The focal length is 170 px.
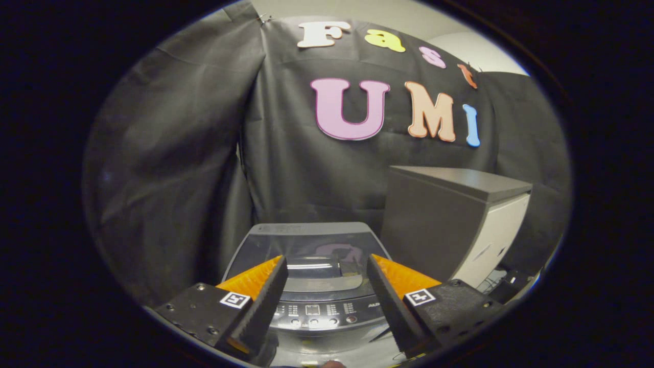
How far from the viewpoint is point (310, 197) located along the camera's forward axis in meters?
0.590

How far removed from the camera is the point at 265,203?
56.0 cm

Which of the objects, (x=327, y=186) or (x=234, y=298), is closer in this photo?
(x=234, y=298)

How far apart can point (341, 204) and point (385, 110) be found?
0.435 meters

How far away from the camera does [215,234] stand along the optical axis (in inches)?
16.15

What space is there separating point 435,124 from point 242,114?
73.9 centimetres

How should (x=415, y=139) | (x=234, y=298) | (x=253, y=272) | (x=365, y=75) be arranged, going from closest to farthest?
(x=234, y=298)
(x=253, y=272)
(x=365, y=75)
(x=415, y=139)

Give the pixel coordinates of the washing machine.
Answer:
(311, 266)

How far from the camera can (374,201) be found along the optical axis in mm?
625

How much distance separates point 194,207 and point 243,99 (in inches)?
16.26

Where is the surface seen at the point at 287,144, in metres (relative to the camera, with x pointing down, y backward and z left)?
(-0.176, -0.530, 0.148)

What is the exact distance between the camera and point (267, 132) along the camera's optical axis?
50.3 centimetres

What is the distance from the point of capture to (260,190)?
0.544m

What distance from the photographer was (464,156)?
623 mm

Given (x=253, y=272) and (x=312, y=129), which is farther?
(x=312, y=129)

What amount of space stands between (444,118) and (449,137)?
101 millimetres

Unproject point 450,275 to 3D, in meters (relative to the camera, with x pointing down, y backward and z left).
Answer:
(0.173, -0.203, -0.212)

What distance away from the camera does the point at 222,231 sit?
44.0 cm
